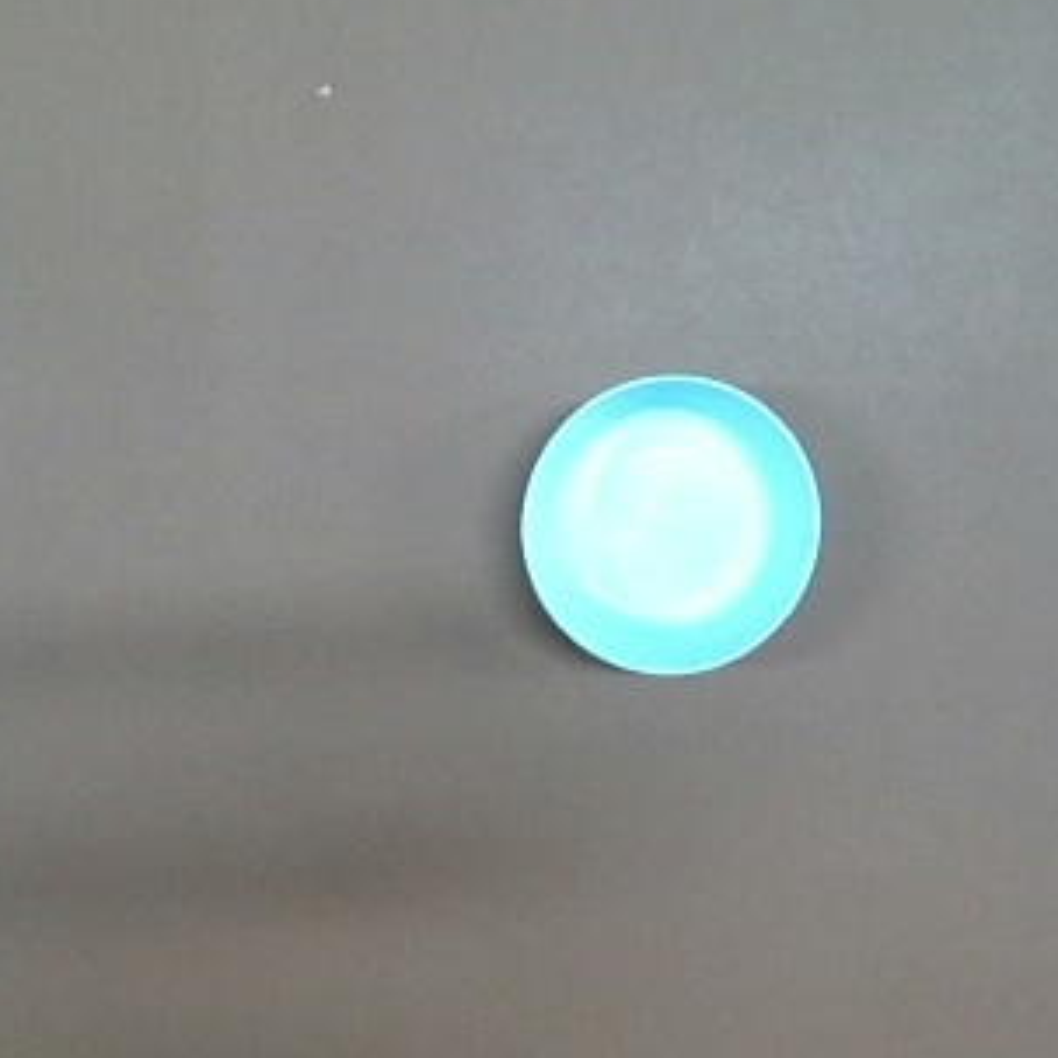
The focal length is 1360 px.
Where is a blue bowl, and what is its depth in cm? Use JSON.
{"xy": [668, 532], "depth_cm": 58.4}
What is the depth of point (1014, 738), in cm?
60.4
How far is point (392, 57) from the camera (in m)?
0.550
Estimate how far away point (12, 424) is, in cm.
59.2
